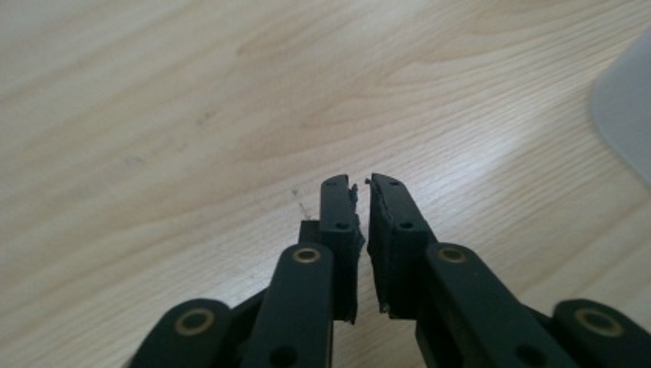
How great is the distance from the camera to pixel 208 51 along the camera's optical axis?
6.62 inches

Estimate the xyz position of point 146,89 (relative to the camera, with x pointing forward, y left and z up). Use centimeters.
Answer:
(16.3, 8.8, 4.7)

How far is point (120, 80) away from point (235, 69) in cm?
5.9

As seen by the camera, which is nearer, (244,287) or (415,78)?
(244,287)

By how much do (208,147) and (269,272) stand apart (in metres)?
0.063

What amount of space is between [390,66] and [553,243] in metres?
0.101

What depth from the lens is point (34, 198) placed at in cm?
14.8

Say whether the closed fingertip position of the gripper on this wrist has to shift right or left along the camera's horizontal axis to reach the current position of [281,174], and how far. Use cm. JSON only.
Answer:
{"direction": "left", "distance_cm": 2.8}

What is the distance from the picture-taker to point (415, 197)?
13.5cm

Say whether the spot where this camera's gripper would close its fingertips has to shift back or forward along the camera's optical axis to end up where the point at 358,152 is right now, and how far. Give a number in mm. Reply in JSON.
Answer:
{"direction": "forward", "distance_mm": 30}

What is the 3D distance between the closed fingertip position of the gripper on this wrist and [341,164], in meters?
0.033

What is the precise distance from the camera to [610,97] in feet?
0.466

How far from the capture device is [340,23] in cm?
16.7

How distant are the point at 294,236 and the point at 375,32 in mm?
107

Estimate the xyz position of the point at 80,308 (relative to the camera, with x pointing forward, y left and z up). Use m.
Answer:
(0.130, 0.096, -0.049)

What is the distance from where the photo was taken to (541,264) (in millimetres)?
123

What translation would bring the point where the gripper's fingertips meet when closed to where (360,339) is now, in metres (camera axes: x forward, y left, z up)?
(0.006, -0.003, -0.049)

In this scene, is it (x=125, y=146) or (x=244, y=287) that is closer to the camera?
(x=244, y=287)

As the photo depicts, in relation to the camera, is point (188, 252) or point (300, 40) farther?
point (300, 40)

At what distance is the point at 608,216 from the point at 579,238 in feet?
0.049

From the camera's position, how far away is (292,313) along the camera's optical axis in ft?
0.185

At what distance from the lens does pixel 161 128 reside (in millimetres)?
155

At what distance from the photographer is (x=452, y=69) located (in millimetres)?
154

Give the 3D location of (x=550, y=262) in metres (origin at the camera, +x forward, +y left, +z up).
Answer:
(0.123, -0.084, -0.029)
